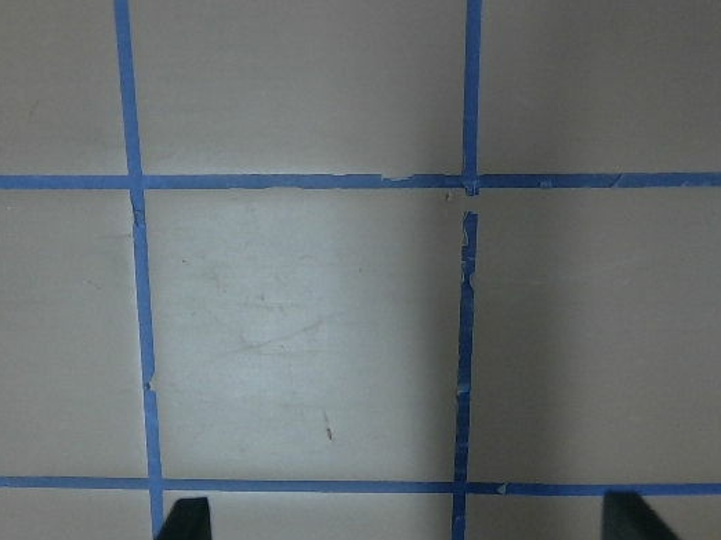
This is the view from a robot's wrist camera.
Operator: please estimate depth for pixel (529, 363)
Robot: Approx. 0.481 m.
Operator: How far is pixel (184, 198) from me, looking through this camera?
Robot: Approx. 0.459 m.
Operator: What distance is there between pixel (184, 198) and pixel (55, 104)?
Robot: Approx. 0.109 m.
